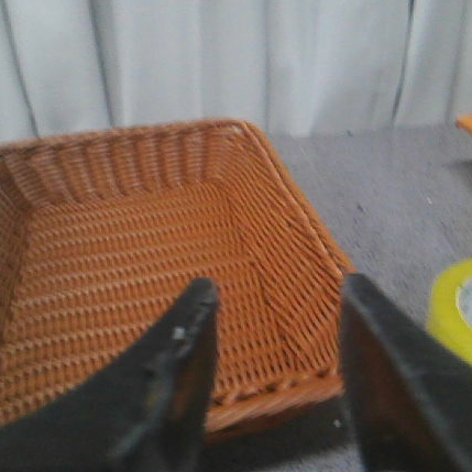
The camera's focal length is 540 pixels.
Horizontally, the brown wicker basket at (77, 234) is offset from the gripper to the left.
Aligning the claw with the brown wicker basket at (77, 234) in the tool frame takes 15.6 cm to the left and 12.2 cm down.
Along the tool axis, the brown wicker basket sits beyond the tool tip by 30.8 cm.
